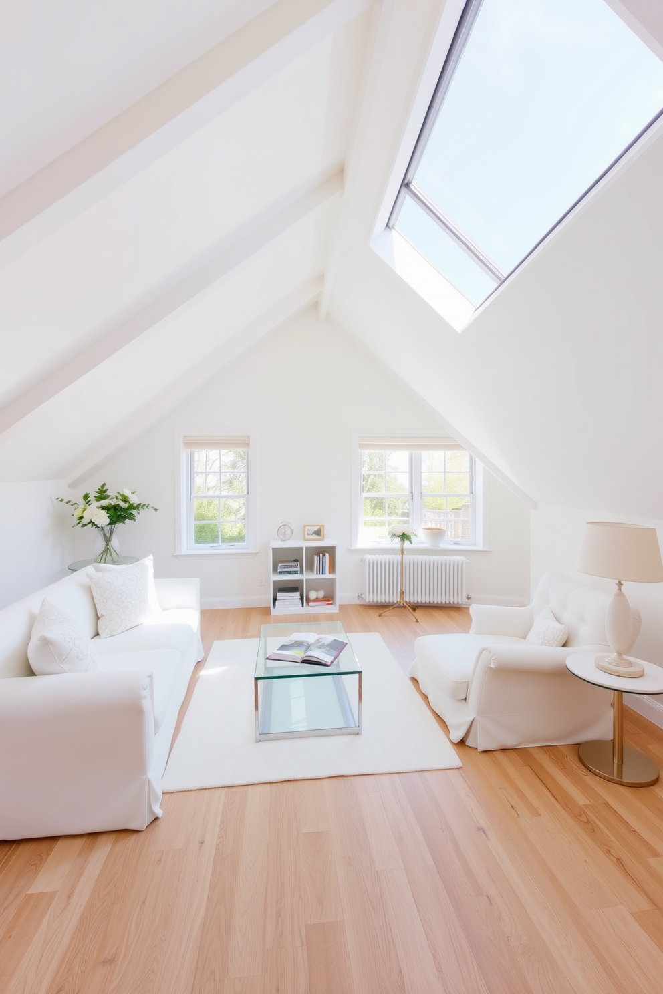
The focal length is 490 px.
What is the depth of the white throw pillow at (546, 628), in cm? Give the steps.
Edge pixels: (527, 634), (568, 634)
Actual size ≈ 24.5 cm
Apparent size = 568 − 527 = 41 px
Depth = focal length × actual size / apparent size = 490 × 24.5 / 41 = 292.8 cm
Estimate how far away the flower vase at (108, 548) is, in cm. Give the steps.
Edge pixels: (109, 524), (108, 563)
Actual size ≈ 35.2 cm
Apparent size = √((109 − 108)² + (563 − 524)²) = 39 px
Depth = focal length × actual size / apparent size = 490 × 35.2 / 39 = 442.3 cm
